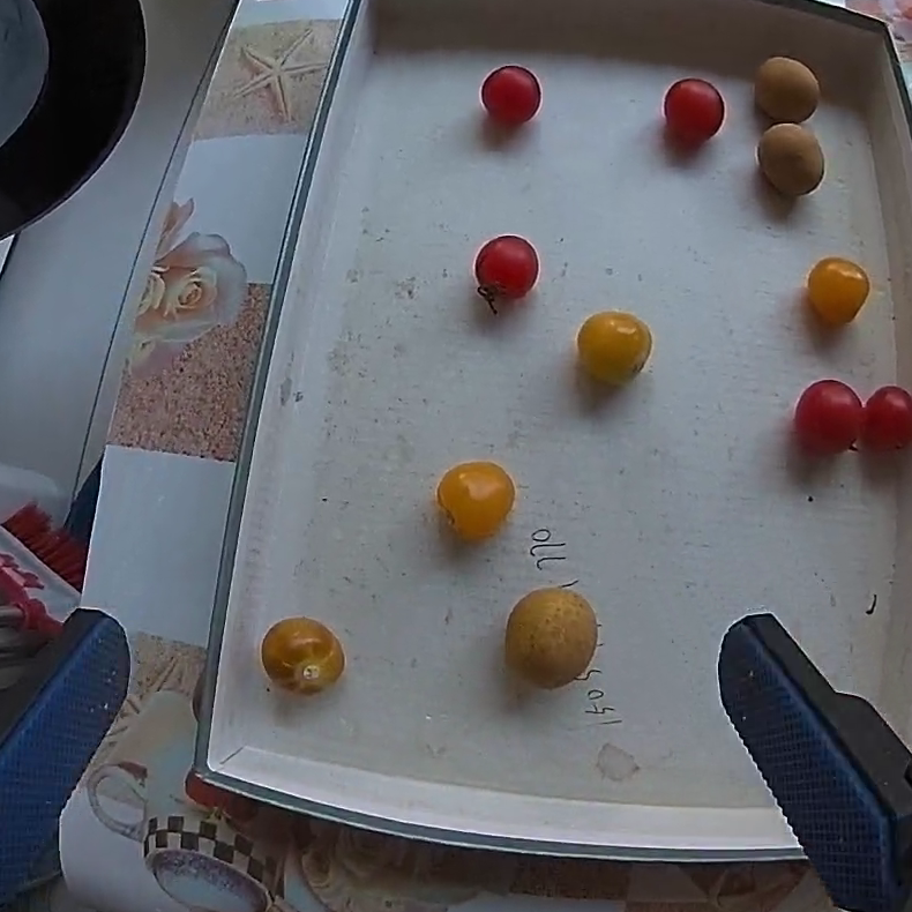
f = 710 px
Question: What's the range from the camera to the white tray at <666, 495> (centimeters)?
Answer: 20.5 centimeters

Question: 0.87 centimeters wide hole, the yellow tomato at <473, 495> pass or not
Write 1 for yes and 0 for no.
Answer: 0

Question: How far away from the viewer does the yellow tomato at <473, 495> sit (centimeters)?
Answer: 19.6 centimeters

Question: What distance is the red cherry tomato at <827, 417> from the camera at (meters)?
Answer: 0.188 meters

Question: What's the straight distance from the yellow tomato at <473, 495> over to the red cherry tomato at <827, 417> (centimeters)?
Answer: 10.9 centimeters

